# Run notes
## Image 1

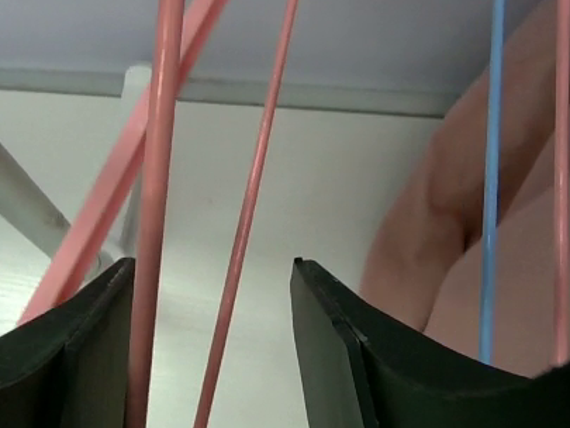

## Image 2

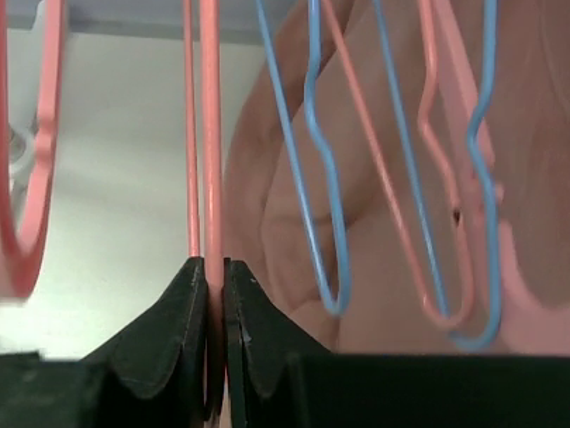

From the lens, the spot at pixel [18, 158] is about 0.449 metres away.
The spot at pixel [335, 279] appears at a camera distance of 0.447 metres.
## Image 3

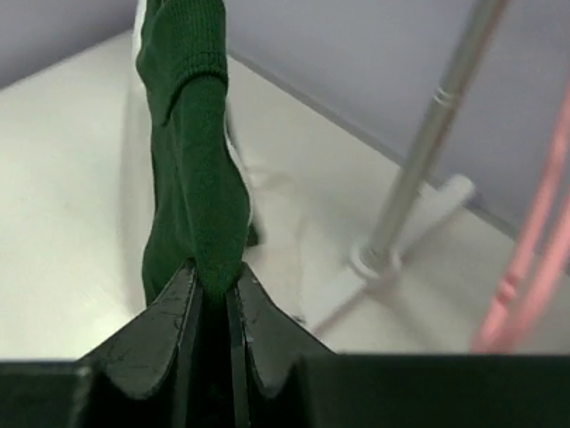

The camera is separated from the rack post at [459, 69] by 0.426 metres.
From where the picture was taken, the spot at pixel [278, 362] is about 0.081 metres away.
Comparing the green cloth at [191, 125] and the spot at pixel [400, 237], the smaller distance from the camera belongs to the green cloth at [191, 125].
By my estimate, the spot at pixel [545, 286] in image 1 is 0.308 metres from the camera.
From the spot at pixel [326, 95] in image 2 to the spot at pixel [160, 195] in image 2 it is 0.171 metres.
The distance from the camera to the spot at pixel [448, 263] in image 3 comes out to 0.668 metres.
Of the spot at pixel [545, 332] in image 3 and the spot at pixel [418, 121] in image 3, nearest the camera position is the spot at pixel [545, 332] in image 3.
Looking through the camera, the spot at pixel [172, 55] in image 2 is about 0.563 metres away.
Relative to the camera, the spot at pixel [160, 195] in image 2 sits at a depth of 0.489 metres.
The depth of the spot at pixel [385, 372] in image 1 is 0.075 metres.
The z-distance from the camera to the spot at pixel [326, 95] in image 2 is 0.425 metres.
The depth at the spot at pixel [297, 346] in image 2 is 0.088 metres.
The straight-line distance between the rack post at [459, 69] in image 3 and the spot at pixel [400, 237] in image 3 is 0.276 metres.
